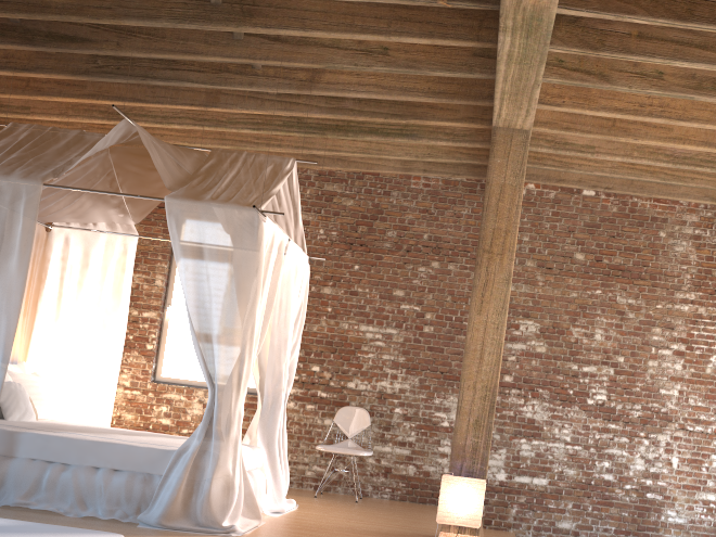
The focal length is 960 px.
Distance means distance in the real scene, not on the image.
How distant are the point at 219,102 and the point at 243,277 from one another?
250cm

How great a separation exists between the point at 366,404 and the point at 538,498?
1.99 metres

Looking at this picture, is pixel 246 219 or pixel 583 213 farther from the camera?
pixel 583 213

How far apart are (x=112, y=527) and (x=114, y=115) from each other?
175 inches

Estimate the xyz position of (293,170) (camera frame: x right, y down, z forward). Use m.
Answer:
(-0.48, -0.73, 7.47)

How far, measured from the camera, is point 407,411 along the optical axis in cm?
961

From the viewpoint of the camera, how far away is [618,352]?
31.0 ft

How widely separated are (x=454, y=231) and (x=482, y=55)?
3.08 m

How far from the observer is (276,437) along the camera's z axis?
768cm

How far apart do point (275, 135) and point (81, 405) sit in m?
3.13

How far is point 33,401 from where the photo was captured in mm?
7757

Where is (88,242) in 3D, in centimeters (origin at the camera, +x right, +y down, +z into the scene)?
(-226, -20, 846)

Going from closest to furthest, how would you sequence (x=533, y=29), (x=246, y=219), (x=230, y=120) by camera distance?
(x=533, y=29), (x=246, y=219), (x=230, y=120)

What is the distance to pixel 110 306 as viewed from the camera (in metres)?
8.34

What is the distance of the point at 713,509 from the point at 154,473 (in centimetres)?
572

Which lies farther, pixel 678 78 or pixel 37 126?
pixel 37 126

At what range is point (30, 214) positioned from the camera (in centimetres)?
659

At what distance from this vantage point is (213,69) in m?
7.83

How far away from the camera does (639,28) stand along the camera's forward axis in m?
6.28

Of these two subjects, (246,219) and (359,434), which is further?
(359,434)

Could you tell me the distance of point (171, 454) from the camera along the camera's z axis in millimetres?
6300

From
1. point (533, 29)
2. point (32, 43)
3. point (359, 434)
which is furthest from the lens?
point (359, 434)

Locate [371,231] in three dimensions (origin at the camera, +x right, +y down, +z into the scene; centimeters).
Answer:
(14, -37, 995)
